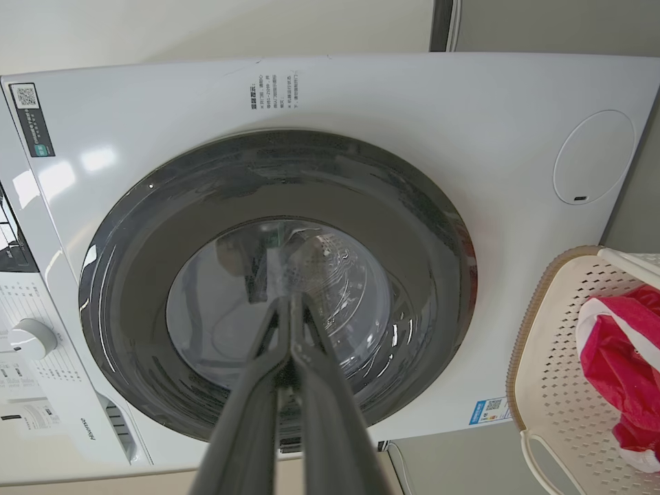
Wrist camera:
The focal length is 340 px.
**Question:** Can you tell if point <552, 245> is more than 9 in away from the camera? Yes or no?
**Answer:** yes

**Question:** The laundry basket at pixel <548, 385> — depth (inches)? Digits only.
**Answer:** 21

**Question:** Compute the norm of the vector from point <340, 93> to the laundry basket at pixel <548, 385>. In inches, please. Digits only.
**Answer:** 20

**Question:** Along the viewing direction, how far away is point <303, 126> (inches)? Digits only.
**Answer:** 12

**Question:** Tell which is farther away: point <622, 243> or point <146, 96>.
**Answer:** point <622, 243>

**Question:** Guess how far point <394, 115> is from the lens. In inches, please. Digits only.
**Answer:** 13

